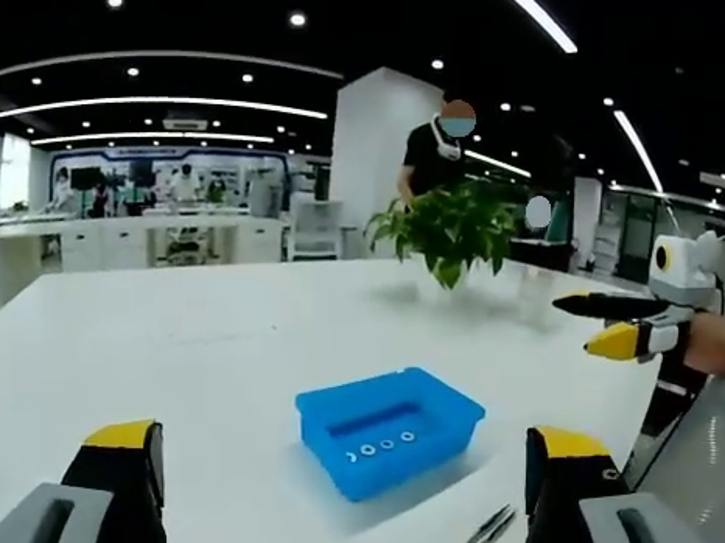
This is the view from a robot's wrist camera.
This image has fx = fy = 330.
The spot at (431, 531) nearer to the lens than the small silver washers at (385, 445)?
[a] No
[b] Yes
[b]
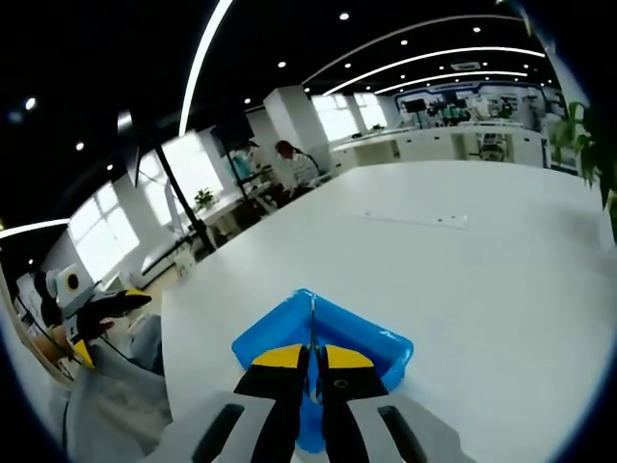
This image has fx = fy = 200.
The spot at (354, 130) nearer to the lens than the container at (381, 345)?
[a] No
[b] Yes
[a]
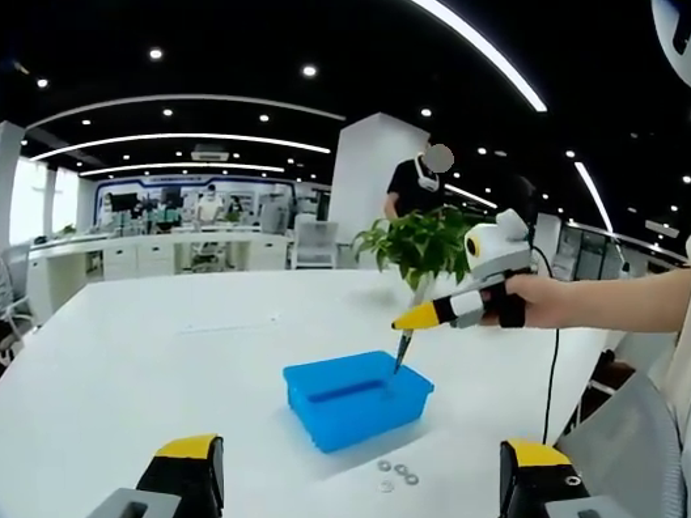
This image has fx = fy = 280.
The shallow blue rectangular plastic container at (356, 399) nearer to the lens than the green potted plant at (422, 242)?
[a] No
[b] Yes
[b]
